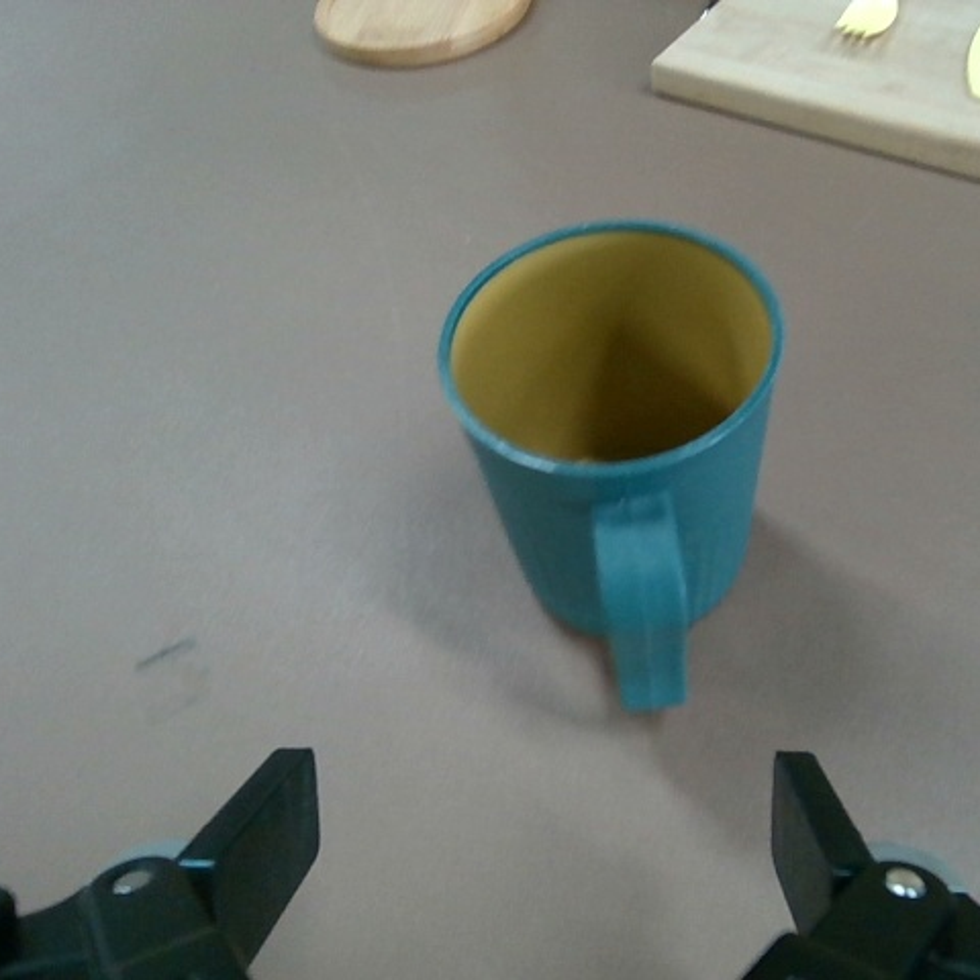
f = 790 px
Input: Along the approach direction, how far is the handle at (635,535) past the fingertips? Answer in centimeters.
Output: around 1.2 centimeters
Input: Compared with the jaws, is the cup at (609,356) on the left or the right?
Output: right
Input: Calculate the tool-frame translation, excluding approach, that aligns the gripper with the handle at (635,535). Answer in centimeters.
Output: 1.9 centimeters right, 5.3 centimeters up
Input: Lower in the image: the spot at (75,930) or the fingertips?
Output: the spot at (75,930)
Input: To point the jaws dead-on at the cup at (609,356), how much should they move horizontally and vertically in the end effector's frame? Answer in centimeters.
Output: 1.5 centimeters right, 9.9 centimeters up
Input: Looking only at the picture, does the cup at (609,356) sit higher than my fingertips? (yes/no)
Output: yes
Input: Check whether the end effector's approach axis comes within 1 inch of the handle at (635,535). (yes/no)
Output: no
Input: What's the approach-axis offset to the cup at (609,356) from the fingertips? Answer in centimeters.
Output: around 9.2 centimeters
